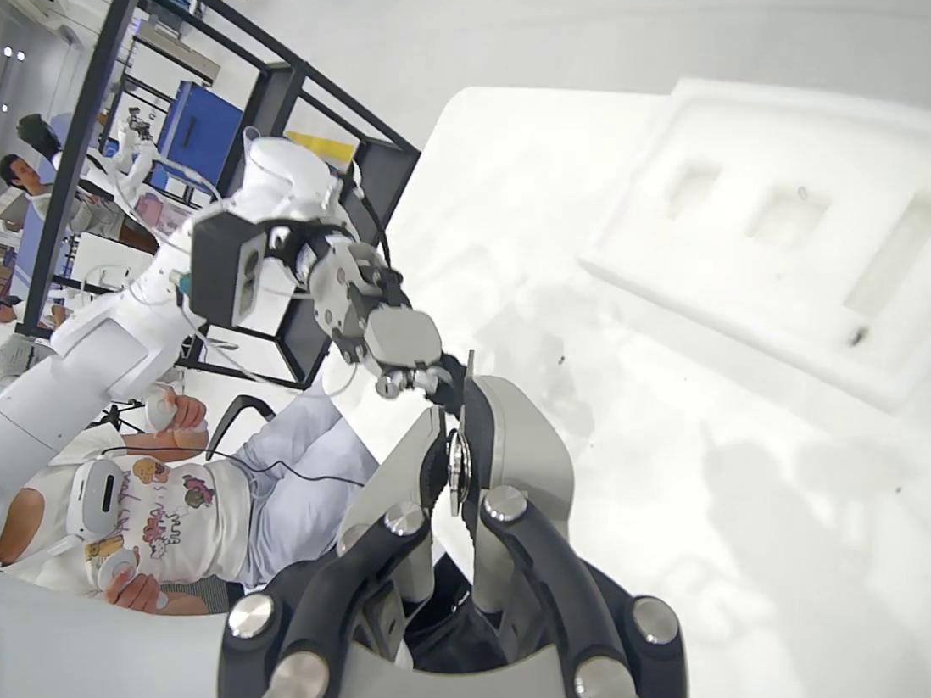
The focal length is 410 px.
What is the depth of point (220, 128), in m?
1.65
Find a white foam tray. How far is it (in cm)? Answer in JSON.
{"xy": [825, 231], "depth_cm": 30.5}
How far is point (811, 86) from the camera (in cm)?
81.0
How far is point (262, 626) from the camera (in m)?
0.07
